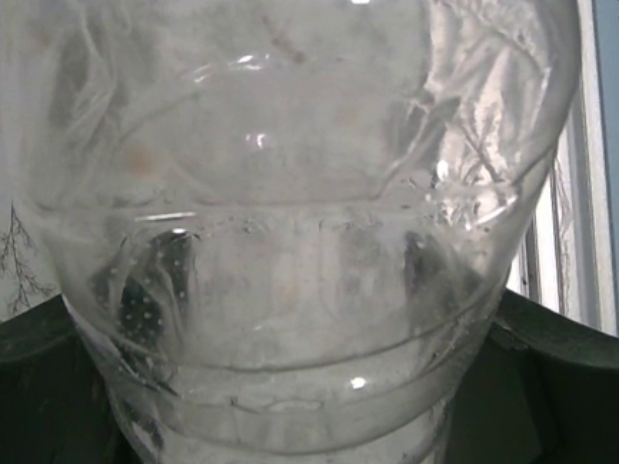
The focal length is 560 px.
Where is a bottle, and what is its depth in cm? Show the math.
Position in the image: (290, 59)
Opposite edges: (10, 169), (548, 169)
Span in the image = 548 - 10 = 538 px
Actual span ≈ 30.4 cm
Depth = focal length · actual span / span in the image = 560 · 30.4 / 538 = 31.6 cm
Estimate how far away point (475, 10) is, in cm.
30.5
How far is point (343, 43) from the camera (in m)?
0.313
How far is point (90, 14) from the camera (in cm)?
30.8
